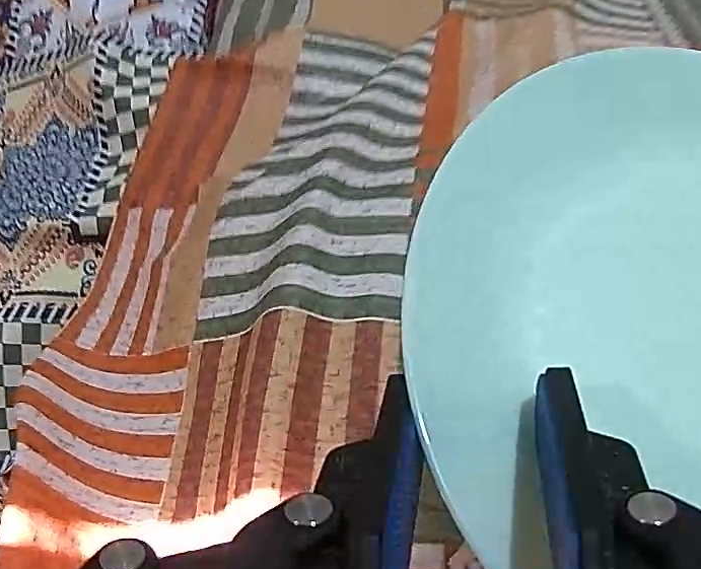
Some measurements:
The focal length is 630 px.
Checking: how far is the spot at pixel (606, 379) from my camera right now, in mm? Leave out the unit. 125
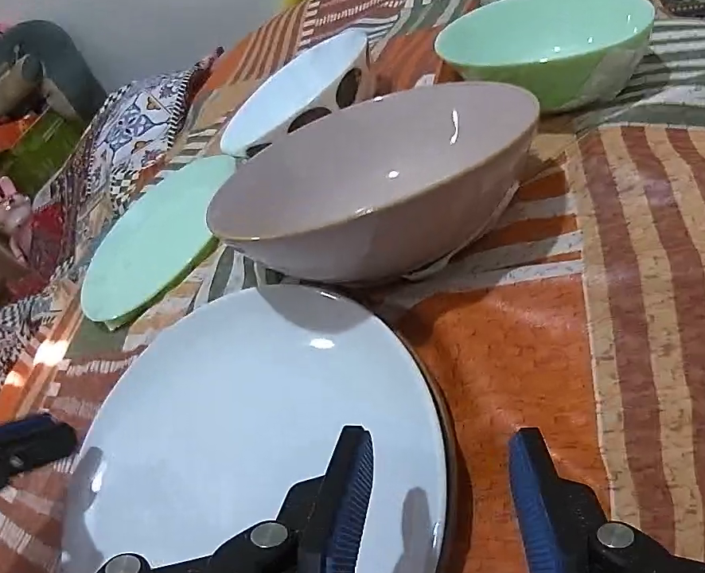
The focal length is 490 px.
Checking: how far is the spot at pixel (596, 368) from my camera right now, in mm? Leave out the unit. 148
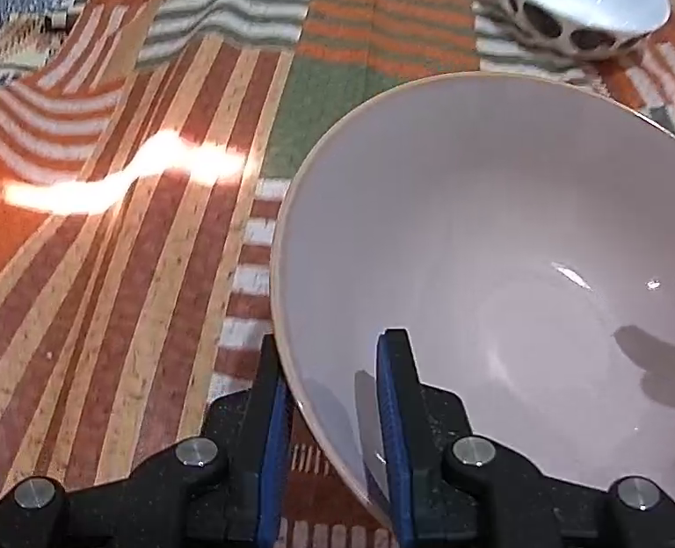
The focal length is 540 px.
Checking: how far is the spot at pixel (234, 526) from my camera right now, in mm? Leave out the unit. 72
